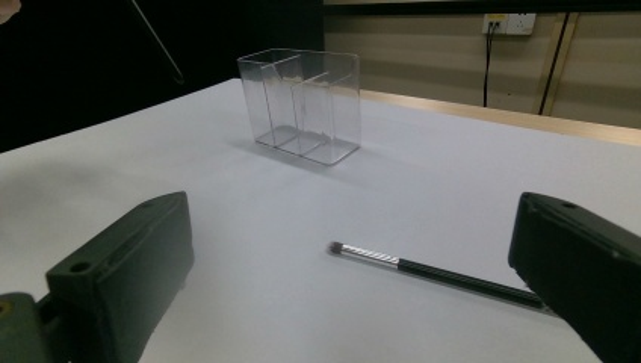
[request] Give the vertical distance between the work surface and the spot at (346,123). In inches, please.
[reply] About 1.5 inches
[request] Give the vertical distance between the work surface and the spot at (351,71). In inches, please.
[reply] About 3.4 inches
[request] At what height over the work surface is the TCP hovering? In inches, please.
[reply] About 4.1 inches
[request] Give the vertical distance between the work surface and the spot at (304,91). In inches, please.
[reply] About 3.0 inches
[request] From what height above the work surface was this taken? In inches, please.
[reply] About 6.7 inches
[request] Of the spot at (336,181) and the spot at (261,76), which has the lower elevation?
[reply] The spot at (336,181)
